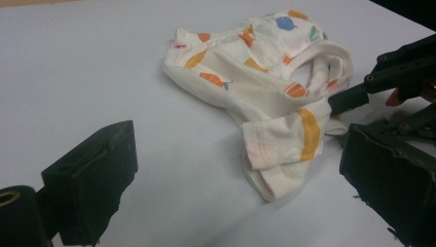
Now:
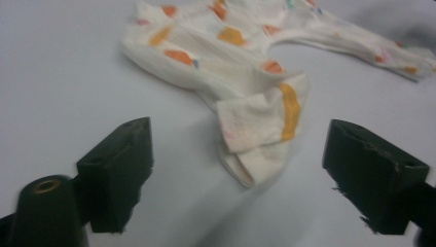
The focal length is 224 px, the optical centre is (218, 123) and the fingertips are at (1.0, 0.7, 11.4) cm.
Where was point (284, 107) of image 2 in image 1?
[303, 130]
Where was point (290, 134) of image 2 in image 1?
[309, 154]
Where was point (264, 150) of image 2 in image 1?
[284, 168]
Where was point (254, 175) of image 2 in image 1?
[274, 190]
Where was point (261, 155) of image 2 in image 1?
[282, 173]
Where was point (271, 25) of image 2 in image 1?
[293, 54]
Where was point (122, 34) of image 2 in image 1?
[164, 56]
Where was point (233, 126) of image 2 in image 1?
[257, 145]
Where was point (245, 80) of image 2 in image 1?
[270, 103]
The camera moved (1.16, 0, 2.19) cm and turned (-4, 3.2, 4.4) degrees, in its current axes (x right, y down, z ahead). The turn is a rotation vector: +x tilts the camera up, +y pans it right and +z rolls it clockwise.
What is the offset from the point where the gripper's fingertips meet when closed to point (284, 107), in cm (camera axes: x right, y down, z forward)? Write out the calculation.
In image 1: (303, 130)
Lens distortion: small
Corrected for the turn = (303, 130) rotated by (4, -3.2, -4.4) degrees = (289, 108)
Disparity in x = 289 - 284 = 5 px, too small to triangulate
Depth ≈ 15.0 cm
Right of the camera = (x - centre x) · depth / focal length = (284 - 218) · 15.0 / 224 = 4.4 cm
Down from the camera = (y - centre y) · depth / focal length = (107 - 123) · 15.0 / 224 = -1.1 cm
Offset = (right, down, depth) - fingertips = (4.4, -1.1, 15.0) - (1.0, 0.7, 11.4) = (3.4, -1.8, 3.6) cm
Is that point where the fingertips would close? no
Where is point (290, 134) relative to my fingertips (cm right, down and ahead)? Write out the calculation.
In image 1: (309, 154)
Lens distortion: small
Corrected for the turn = (309, 154) rotated by (4, -3.2, -4.4) degrees = (296, 131)
Disparity in x = 296 - 290 = 6 px, too small to triangulate
Depth ≈ 15.4 cm
Right of the camera = (x - centre x) · depth / focal length = (290 - 218) · 15.4 / 224 = 5.0 cm
Down from the camera = (y - centre y) · depth / focal length = (134 - 123) · 15.4 / 224 = 0.8 cm
Offset = (right, down, depth) - fingertips = (5.0, 0.8, 15.4) - (1.0, 0.7, 11.4) = (4.0, 0.1, 4.0) cm
Is that point where the fingertips would close? no
